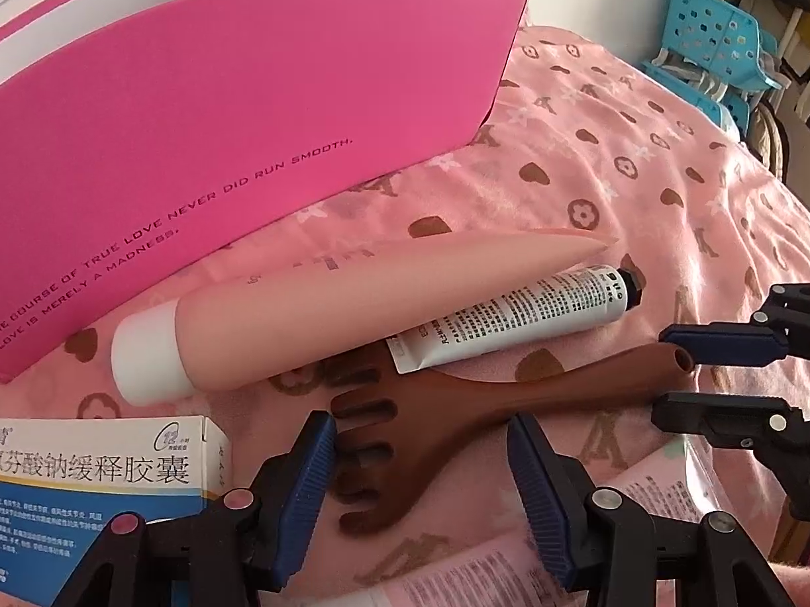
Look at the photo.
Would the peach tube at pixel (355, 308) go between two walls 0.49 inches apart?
No.

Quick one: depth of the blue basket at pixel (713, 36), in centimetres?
The blue basket at pixel (713, 36) sits about 50.0 centimetres away.

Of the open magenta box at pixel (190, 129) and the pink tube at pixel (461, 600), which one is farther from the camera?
The open magenta box is deeper.

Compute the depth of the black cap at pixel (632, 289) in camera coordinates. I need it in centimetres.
Approximately 14.7 centimetres.

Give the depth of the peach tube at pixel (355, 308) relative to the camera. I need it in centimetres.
I'd say 11.0 centimetres.

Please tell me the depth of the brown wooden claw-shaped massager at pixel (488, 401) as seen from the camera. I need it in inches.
Roughly 4.9 inches.

